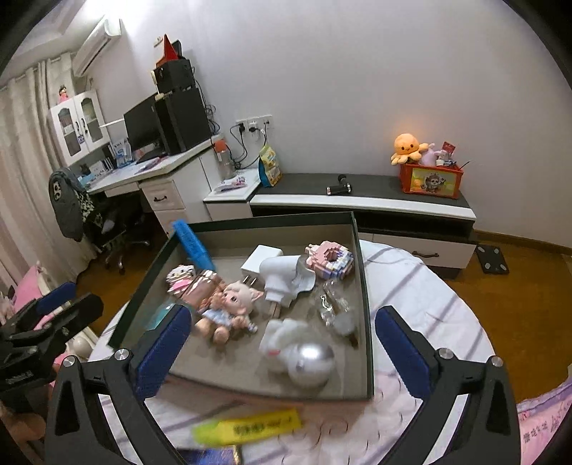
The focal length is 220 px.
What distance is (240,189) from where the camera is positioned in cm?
120.9

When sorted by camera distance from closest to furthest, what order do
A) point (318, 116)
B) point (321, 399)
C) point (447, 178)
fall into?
1. point (321, 399)
2. point (447, 178)
3. point (318, 116)

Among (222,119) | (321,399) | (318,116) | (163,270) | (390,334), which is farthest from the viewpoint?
(222,119)

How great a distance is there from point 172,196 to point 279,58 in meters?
0.97

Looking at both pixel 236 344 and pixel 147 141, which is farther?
pixel 147 141

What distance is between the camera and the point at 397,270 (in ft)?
0.87

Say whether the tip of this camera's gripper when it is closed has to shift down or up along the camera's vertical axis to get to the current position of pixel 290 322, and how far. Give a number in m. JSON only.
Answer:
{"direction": "down", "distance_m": 0.033}

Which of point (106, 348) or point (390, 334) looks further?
point (106, 348)

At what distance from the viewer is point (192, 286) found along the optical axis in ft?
0.81

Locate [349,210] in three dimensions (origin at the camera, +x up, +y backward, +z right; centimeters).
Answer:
(16.0, -96.6, 30.7)

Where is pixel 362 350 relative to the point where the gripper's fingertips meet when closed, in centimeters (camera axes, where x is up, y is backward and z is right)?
(-5.9, -4.5, 7.2)

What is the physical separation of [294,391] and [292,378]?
2.8cm

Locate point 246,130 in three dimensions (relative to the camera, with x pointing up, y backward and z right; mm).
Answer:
(720, -1234, -222)

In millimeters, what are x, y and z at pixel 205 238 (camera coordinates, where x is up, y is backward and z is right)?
(11, -351, -126)

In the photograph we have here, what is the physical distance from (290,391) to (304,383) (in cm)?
3.2

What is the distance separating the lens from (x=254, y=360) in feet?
0.69

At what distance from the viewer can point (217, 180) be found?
1332mm

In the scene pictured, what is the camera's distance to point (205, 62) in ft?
3.19

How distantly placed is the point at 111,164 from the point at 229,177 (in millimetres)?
1652

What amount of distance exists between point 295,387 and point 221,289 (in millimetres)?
141

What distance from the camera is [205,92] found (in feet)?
3.69

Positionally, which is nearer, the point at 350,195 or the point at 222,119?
the point at 350,195

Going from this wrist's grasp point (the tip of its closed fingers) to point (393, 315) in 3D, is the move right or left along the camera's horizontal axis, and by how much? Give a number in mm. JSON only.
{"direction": "right", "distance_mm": 53}

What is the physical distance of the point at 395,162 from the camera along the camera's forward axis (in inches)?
36.58

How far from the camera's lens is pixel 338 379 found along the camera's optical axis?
17.8 centimetres

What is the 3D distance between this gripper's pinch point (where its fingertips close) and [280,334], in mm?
66

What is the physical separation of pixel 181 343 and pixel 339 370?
158mm
